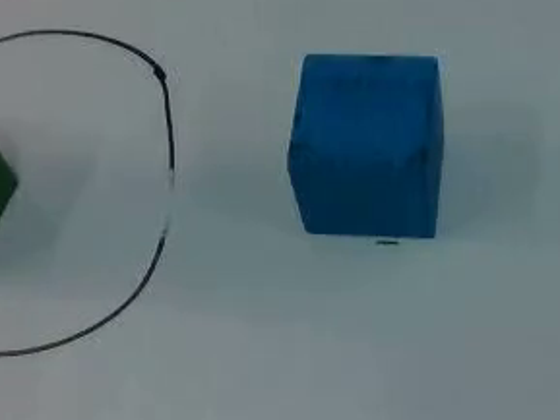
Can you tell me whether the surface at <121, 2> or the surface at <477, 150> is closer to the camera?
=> The surface at <477, 150>
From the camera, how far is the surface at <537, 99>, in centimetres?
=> ~47.7 cm
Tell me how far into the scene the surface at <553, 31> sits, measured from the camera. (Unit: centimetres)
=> ~49.5 cm
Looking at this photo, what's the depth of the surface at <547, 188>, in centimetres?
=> ~45.3 cm
